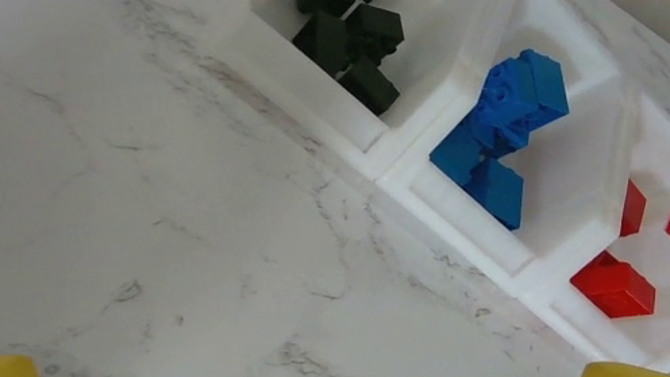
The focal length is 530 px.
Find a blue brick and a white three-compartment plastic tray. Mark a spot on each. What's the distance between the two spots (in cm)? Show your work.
Blue brick: pixel (495, 187), depth: about 33.3 cm
White three-compartment plastic tray: pixel (473, 8), depth: about 30.8 cm
Offset in the image plane: about 10.5 cm
Depth offset = 33.3 - 30.8 = 2.5 cm
Distance = sqrt(offset in the image plane^2 + depth offset^2) = sqrt(10.5^2 + 2.5^2) = 10.8 cm
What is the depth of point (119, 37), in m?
0.273
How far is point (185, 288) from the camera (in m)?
0.253
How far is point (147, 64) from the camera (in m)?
0.277
